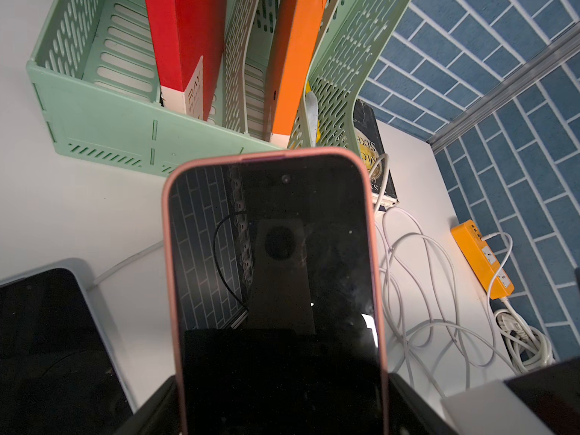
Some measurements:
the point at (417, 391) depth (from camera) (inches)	13
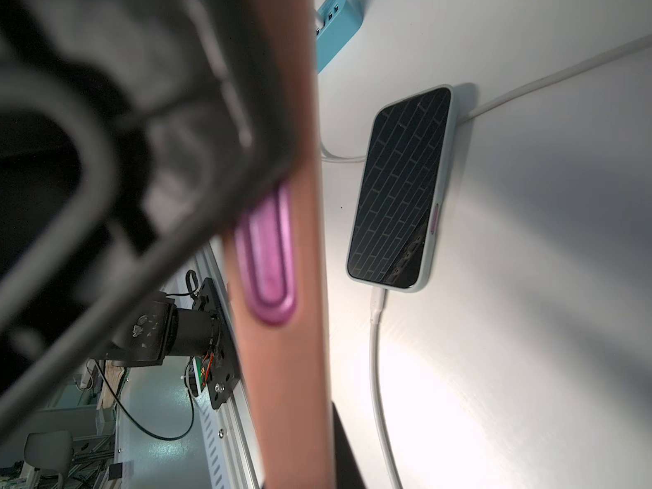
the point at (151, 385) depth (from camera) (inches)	22
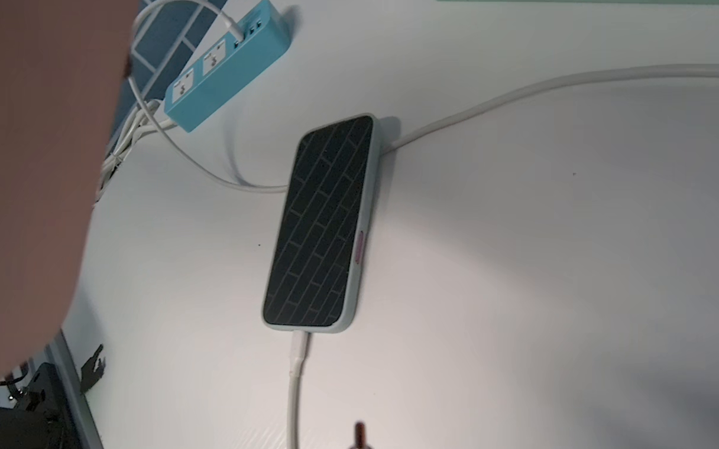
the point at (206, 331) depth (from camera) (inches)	12
